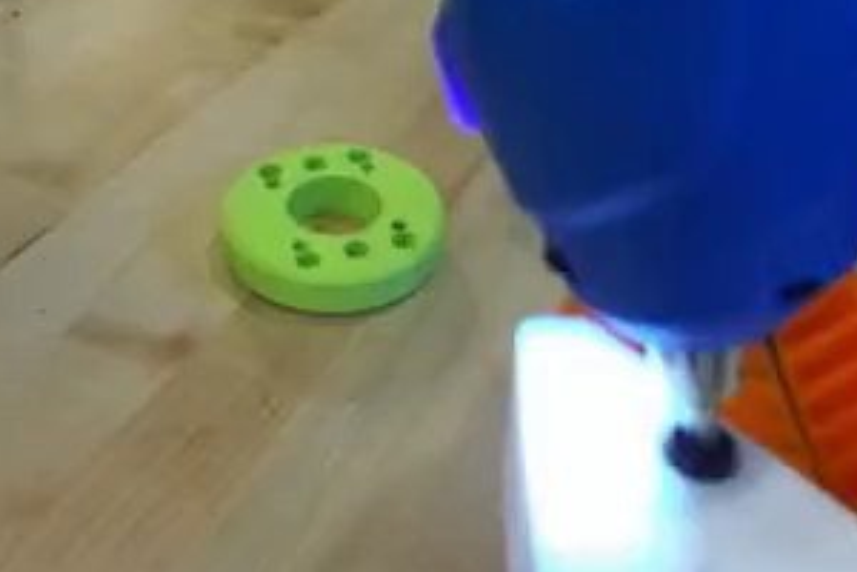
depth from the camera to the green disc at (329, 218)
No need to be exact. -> 0.43 metres, roughly.
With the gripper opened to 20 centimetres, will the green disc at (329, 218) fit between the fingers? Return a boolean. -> True
